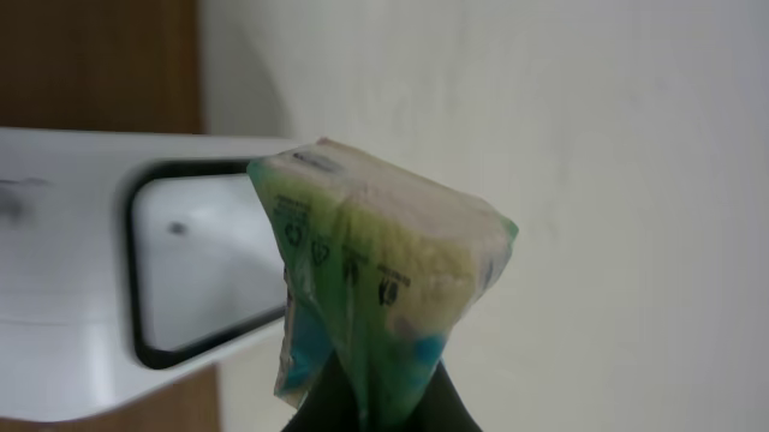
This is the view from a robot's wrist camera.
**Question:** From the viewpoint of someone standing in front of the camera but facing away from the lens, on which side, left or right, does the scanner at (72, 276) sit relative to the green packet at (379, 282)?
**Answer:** Left.

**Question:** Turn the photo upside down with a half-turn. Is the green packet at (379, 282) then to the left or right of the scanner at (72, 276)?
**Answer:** Left.

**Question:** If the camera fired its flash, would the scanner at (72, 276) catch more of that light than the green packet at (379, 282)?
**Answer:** No.

